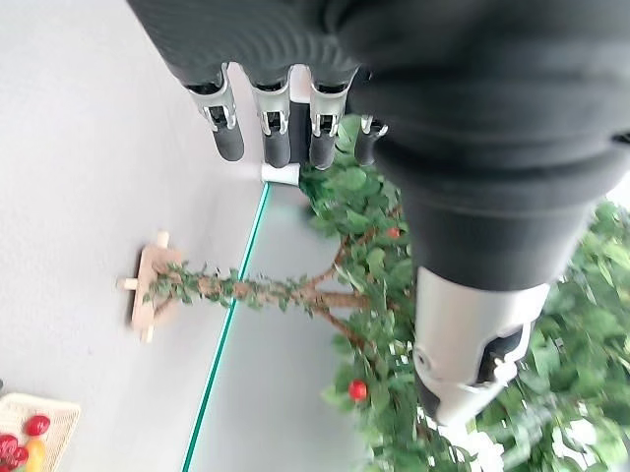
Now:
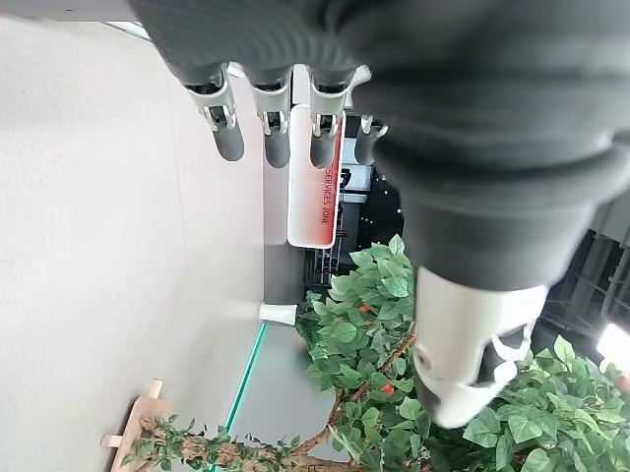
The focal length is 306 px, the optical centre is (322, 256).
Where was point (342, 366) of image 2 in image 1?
[348, 212]
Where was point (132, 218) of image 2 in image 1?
[76, 32]
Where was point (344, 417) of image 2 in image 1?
[348, 258]
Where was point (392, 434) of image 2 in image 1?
[395, 269]
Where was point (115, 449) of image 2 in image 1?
[133, 291]
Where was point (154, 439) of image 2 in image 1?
[170, 280]
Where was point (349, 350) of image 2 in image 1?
[357, 198]
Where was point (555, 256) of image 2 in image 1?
on the gripper
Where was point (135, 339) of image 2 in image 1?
[124, 188]
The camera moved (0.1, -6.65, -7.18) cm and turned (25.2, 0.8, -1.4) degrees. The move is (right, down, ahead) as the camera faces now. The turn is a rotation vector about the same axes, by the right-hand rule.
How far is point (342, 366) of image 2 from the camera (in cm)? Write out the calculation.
Match in image 1: (348, 212)
Lens distortion: small
Corrected for the turn = (348, 212) rotated by (-25.2, -0.8, 1.4) degrees = (344, 350)
Disparity in y = 350 - 366 = -16 px
Pixels from centre = 350 - 256 = 94 px
Depth = (focal length · move down - pixels from centre · move ahead) / disparity = (306 · (-6.65) - 94 · (-7.18)) / (-16) = (-2034.9 - (-674.92)) / (-16) = -1359.98 / (-16) = 85.0 cm
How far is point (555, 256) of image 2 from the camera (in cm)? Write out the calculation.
Match in image 1: it moves with the camera, so can't triangulate
Depth ≈ 6.6 cm
